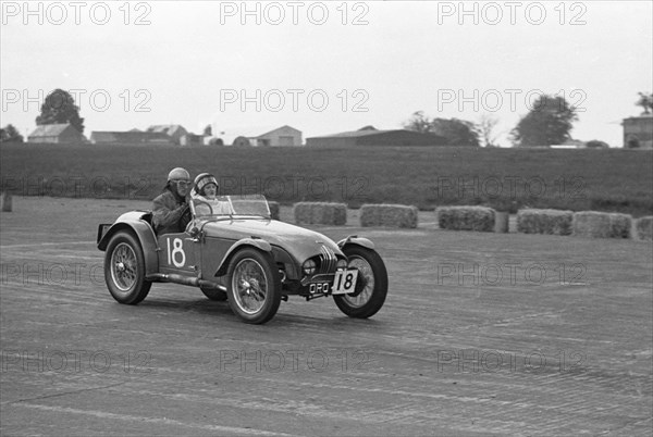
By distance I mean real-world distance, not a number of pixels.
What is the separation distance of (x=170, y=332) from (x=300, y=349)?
5.13 feet

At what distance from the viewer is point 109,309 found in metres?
12.0

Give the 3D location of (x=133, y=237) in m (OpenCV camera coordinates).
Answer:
(-2.23, 0.22, 12.48)

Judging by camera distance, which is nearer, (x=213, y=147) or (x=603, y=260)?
(x=603, y=260)

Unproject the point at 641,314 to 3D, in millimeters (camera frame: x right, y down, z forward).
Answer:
(3684, 1126, 12633)

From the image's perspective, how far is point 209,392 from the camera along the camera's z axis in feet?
25.3

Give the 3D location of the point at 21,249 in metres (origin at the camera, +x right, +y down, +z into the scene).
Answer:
(-5.61, 0.57, 19.84)

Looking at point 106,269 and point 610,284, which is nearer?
point 106,269

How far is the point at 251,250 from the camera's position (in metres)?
10.9

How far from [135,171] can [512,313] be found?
136 feet

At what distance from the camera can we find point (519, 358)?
31.1 feet

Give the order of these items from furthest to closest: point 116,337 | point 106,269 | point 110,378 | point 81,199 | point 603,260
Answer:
point 81,199
point 603,260
point 106,269
point 116,337
point 110,378

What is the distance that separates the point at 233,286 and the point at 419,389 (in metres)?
3.59

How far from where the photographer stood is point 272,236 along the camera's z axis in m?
11.2

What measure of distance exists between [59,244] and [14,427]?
49.8 ft

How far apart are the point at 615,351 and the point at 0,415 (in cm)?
563

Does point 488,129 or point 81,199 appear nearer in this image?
point 81,199

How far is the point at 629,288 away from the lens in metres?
15.3

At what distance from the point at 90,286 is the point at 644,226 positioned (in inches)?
648

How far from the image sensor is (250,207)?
12367mm

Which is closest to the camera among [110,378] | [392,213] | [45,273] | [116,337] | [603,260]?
[110,378]

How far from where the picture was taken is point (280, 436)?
21.4 feet

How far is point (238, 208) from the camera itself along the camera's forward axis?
1229cm
